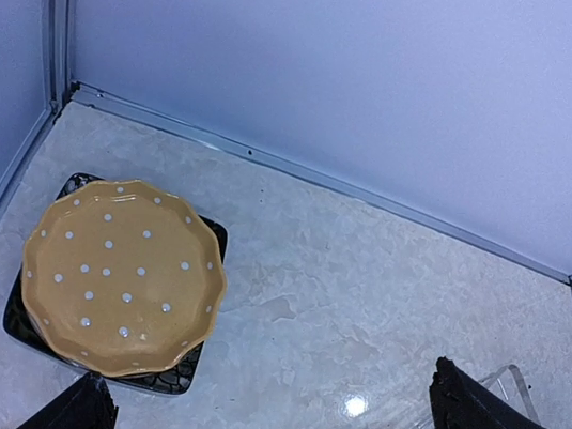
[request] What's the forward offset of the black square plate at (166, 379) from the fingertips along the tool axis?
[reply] Around 151mm
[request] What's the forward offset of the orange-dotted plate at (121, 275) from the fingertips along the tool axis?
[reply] Around 212mm
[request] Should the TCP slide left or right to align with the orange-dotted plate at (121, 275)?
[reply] Left
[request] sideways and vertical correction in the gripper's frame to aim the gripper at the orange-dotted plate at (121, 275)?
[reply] Left by 136mm, down by 120mm
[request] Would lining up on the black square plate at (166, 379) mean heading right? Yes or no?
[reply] No
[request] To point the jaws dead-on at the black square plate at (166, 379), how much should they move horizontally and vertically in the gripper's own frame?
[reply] Left by 91mm, down by 194mm
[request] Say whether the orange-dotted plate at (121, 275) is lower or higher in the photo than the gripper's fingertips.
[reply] Higher
